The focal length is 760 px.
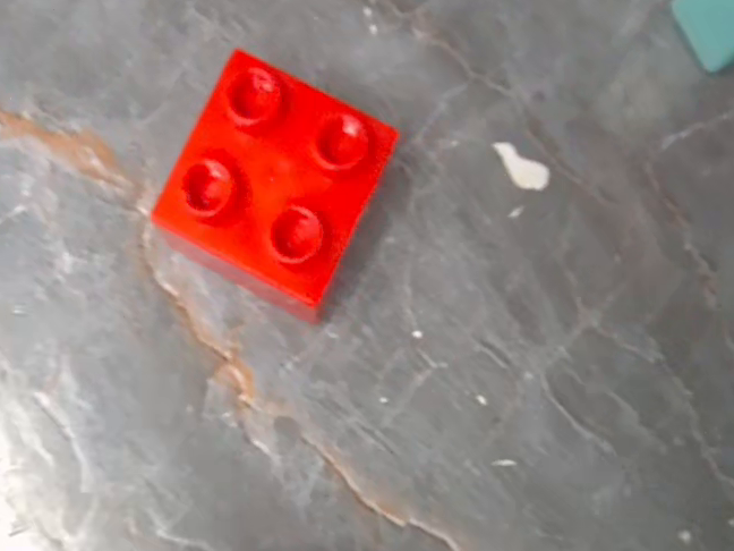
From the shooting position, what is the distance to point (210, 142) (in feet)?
0.42

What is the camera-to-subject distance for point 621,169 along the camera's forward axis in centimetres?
15.3

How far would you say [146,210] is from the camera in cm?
14.5

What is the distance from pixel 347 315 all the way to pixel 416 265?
16 mm

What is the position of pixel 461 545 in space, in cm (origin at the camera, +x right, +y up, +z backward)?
(1.7, -4.6, -13.6)

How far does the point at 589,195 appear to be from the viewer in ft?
0.50

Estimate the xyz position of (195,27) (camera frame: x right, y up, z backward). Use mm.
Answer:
(-35, 45, -153)

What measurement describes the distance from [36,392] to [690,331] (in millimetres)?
123

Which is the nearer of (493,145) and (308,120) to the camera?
(308,120)

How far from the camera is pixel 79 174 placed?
5.74 inches

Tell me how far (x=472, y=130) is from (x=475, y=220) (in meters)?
0.02

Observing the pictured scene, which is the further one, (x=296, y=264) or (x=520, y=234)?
(x=520, y=234)

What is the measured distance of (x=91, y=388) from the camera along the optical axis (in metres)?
0.14

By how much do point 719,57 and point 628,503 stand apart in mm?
79

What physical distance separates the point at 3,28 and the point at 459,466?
0.12 metres

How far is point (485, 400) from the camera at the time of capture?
0.14 meters

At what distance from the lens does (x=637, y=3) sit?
0.16m

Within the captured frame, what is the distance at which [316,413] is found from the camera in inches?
5.50

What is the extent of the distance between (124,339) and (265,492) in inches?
1.49

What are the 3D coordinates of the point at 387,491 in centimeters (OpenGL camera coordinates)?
(0.3, -3.8, -13.8)
